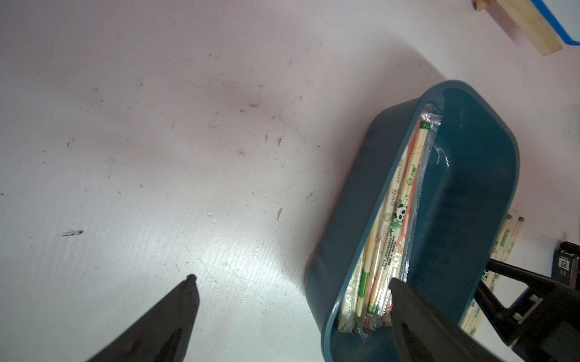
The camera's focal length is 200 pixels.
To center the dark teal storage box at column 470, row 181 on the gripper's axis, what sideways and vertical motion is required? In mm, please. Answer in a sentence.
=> You'd move 209 mm to the right and 22 mm down.
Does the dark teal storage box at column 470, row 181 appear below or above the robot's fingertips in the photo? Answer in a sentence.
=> The dark teal storage box at column 470, row 181 appears above the robot's fingertips in the photo.
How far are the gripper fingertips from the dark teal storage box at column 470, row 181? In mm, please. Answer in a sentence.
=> The dark teal storage box is 256 mm away.
